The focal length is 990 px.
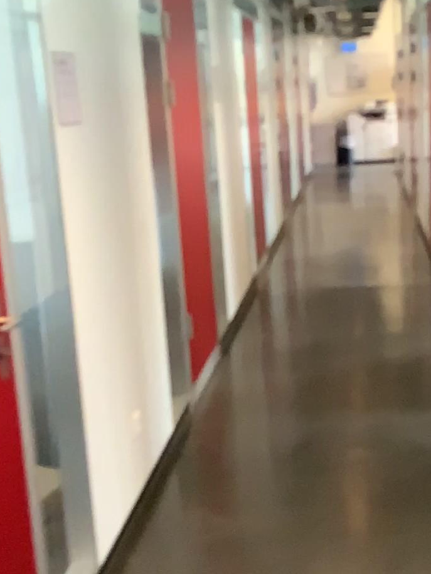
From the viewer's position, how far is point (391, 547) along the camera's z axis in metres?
3.35

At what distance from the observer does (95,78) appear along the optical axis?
348 centimetres

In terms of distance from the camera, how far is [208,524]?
3.65 m

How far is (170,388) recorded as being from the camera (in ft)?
15.6

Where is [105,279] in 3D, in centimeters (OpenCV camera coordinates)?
(-39, -2, 355)

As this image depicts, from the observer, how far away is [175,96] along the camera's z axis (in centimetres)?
493

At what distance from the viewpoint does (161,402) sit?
4524 millimetres

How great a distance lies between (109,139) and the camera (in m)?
3.62

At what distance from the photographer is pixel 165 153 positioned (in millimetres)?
4738

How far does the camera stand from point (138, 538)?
3.57m
